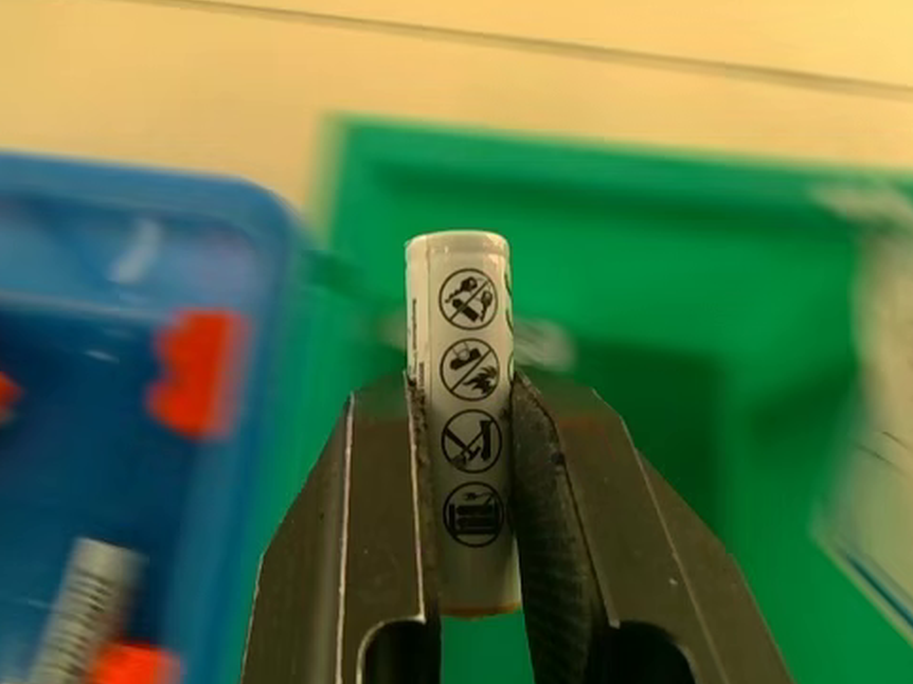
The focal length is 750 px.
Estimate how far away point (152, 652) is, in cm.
17.1
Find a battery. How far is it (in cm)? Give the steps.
Location: (461, 313)
Edges: (456, 231), (468, 614)
Size in the image = sqrt((468 - 456)**2 + (614 - 231)**2) = 383 px
True size ~ 4.6 cm
Distance from the camera = focal length * true size / size in the image = 750 * 4.6 / 383 = 9.0 cm
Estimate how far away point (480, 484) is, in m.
0.09
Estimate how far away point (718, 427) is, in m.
0.19
